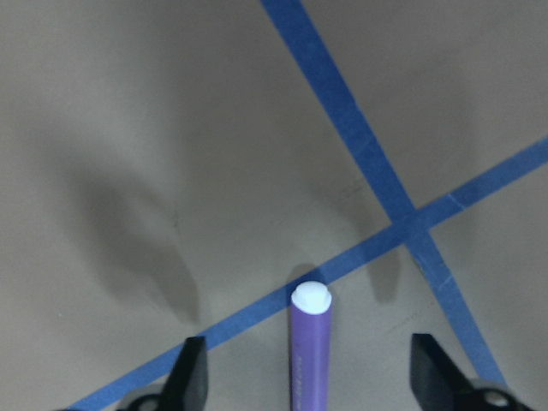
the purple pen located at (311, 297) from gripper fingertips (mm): 26
